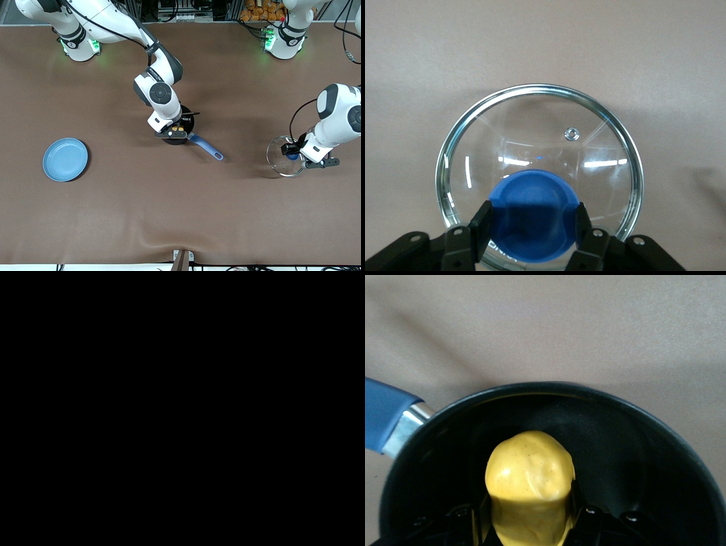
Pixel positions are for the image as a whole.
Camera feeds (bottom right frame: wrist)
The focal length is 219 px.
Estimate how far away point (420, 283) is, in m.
0.16
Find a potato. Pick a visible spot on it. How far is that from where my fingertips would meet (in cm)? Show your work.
Where the fingertips would meet: pixel (532, 490), depth ≈ 16.4 cm
Potato: pixel (529, 478), depth ≈ 12.4 cm
Ahead = object depth - fingertip depth = 12.4 - 16.4 = -4.0 cm
Right of the fingertips ≈ 0.1 cm
Down from the fingertips ≈ -2.2 cm
Total distance = sqrt(ahead^2 + right^2 + down^2) = sqrt((-4.0)^2 + 0.1^2 + (-2.2)^2) = 4.6 cm
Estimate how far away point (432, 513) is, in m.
0.14
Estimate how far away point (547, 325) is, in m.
0.16
